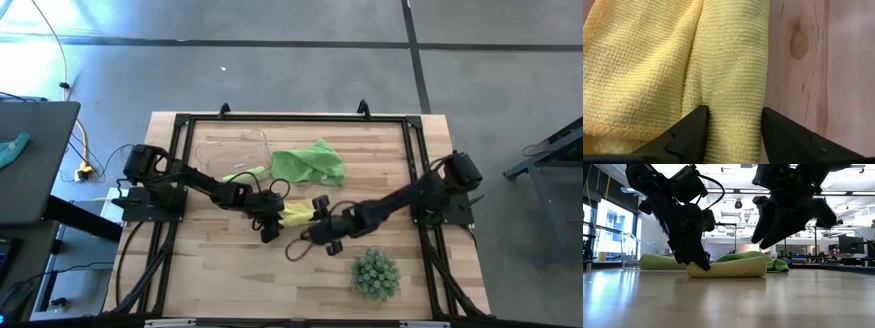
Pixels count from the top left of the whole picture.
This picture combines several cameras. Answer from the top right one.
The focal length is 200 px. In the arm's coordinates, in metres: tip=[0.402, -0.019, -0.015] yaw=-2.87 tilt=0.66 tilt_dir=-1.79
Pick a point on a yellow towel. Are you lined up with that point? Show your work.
Yellow towel: pixel (734, 93)
Spot straight below the gripper: (736, 116)
Gap right in the picture ≈ -0.007 m
Gap up in the picture ≈ 0.010 m
Picture right, in the arm's axes = (cos(yaw), sin(yaw)) = (cos(-2.87), sin(-2.87)) = (-0.963, -0.268)
Picture up, in the arm's axes = (-sin(yaw), cos(yaw)) = (0.268, -0.963)
Move = gap right × picture right + gap up × picture up = -0.007 × (-0.963, -0.268) + 0.010 × (0.268, -0.963) = (0.009, -0.008) m
Goal = tip + move = (0.402, -0.019) + (0.009, -0.008) = (0.411, -0.027) m
Length of the move = √(0.009² + (-0.008)²) = 0.012 m
Lined up (within 0.02 m)? 0.012 < 0.02, so yes
